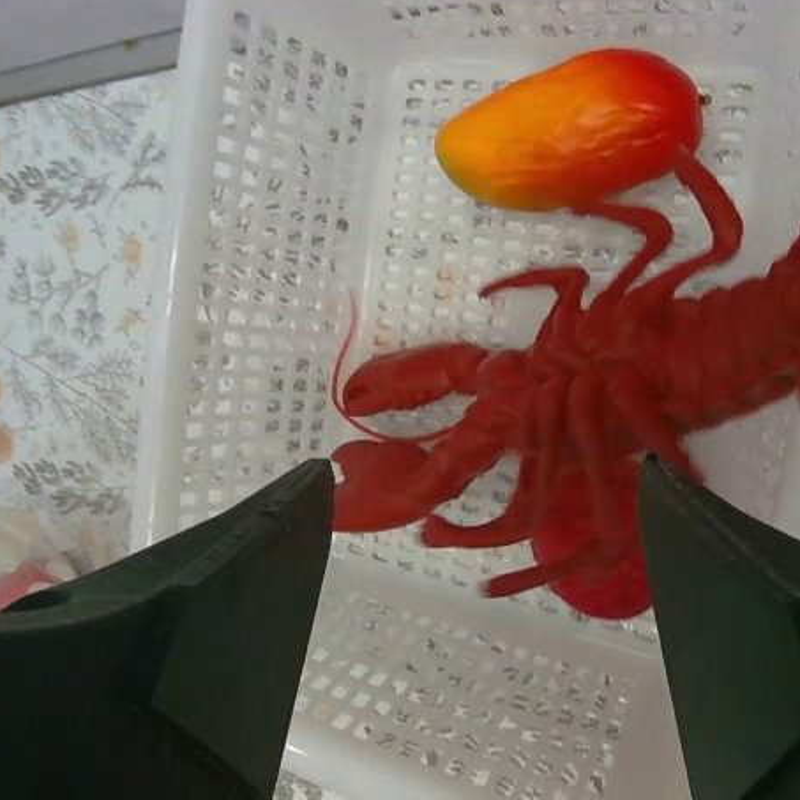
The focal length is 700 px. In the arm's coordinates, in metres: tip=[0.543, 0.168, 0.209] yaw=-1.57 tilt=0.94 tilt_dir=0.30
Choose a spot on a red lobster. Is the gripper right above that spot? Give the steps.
Red lobster: pixel (638, 368)
Going straight down, the gripper lands at: (598, 441)
Gap right in the image ≈ 0.015 m
Gap up in the image ≈ 0.025 m
Image right, in the arm's axes = (cos(yaw), sin(yaw)) = (cos(-1.57), sin(-1.57)) = (0.001, -1.000)
Image up, in the arm's axes = (-sin(yaw), cos(yaw)) = (1.000, 0.001)
Move = gap right × image right + gap up × image up = 0.015 × (0.001, -1.000) + 0.025 × (1.000, 0.001) = (0.025, -0.015) m
New position = tip + move = (0.543, 0.168) + (0.025, -0.015) = (0.568, 0.153) m
Distance to move = √(0.025² + (-0.015)²) = 0.029 m
Lined up (within 0.02 m)? 0.029 ≥ 0.02, so no
